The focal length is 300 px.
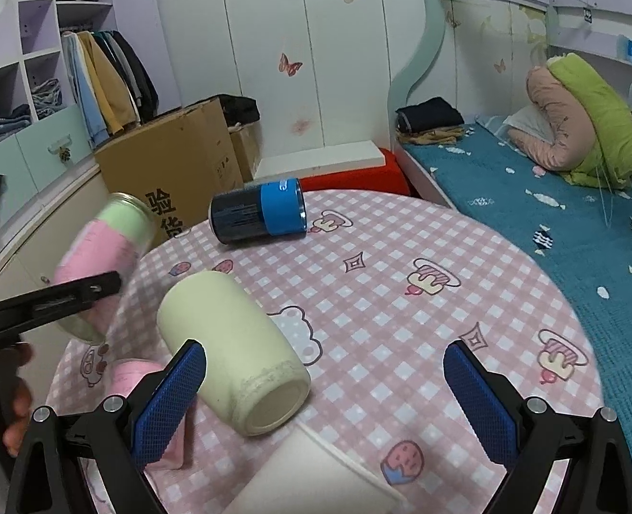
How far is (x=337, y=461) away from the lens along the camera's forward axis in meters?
0.103

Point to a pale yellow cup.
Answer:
(231,322)

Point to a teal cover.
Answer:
(586, 236)

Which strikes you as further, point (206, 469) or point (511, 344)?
point (511, 344)

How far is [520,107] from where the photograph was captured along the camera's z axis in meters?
1.354

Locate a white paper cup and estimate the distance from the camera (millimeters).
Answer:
(303,505), 94 millimeters

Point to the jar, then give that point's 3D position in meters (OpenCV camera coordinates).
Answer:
(102, 260), at (-0.173, 0.002, 0.194)

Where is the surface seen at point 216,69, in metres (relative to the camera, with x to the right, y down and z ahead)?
(-0.522, -0.973, 1.259)

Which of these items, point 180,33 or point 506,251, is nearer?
point 506,251

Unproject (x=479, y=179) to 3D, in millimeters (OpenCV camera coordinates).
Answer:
(608, -291, 963)

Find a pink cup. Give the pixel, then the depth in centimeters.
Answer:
(128, 372), 16.3 centimeters

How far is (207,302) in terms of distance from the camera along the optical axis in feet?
0.609

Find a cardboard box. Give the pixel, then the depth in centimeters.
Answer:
(174, 164), 86.7 centimeters

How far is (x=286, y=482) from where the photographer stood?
10.3cm

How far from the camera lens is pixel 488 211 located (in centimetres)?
80.7

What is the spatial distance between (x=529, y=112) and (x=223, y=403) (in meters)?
1.592

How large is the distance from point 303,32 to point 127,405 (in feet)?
5.278

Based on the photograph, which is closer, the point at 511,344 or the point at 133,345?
the point at 511,344

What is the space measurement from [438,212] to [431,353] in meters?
0.205

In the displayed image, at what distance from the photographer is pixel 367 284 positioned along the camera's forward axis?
10.86 inches

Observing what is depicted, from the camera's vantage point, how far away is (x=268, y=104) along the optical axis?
4.627ft

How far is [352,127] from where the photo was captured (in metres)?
1.511

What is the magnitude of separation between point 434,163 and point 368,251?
38.69 inches
